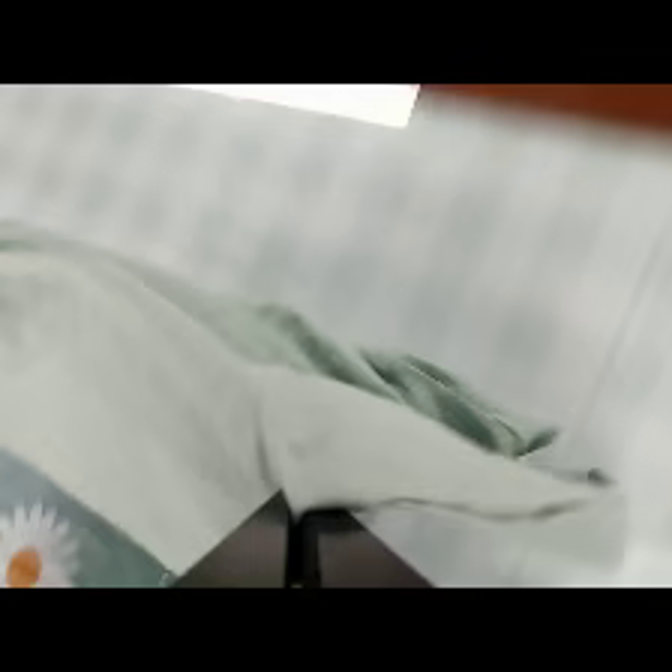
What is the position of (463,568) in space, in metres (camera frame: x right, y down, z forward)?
(0.129, 0.147, 0.516)

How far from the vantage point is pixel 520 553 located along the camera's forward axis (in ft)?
1.650

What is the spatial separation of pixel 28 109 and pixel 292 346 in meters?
0.507

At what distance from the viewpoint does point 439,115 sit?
0.625m

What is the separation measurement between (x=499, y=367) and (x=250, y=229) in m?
0.274

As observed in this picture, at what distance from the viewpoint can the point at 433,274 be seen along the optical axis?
581 millimetres

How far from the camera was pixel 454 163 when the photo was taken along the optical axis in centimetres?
60.1

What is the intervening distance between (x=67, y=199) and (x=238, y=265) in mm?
248

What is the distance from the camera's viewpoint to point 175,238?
69.7cm

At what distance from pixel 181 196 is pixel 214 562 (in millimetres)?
620

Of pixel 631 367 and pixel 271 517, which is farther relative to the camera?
pixel 631 367

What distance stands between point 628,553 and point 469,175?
32.7 centimetres

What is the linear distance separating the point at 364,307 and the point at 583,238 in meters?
0.181

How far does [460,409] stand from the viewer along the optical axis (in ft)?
1.759

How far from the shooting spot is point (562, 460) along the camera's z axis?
20.03 inches

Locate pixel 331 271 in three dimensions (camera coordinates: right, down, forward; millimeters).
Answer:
(36, -91, 617)

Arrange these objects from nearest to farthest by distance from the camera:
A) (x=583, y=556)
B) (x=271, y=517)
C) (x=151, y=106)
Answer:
(x=271, y=517) < (x=583, y=556) < (x=151, y=106)

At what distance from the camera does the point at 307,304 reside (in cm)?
61.6

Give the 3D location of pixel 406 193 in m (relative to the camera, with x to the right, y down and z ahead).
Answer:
(0.102, -0.161, 0.613)

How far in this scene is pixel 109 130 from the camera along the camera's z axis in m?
0.783

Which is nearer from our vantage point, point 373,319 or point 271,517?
point 271,517

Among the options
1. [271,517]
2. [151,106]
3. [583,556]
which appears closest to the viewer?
[271,517]
